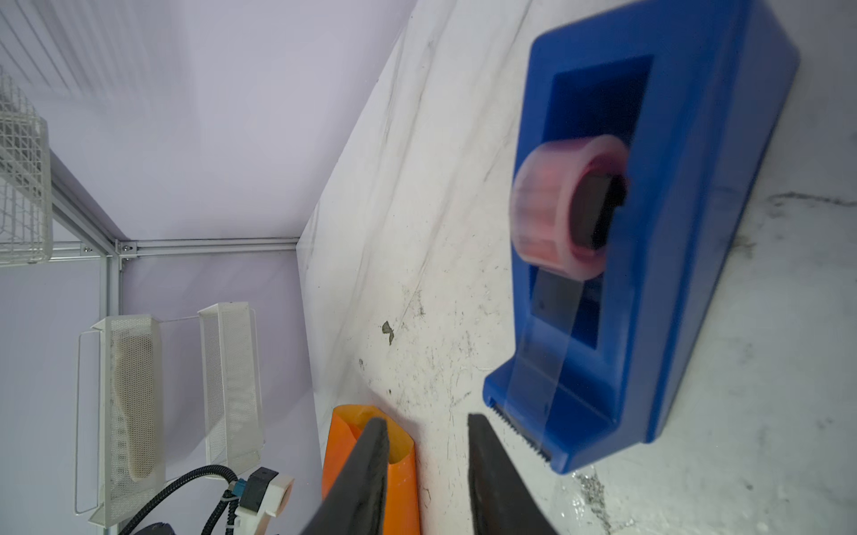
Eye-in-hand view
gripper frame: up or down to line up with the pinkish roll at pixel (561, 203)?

Up

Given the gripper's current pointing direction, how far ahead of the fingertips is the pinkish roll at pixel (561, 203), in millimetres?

~26 millimetres

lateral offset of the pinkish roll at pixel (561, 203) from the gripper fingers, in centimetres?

Right: 4.1 centimetres

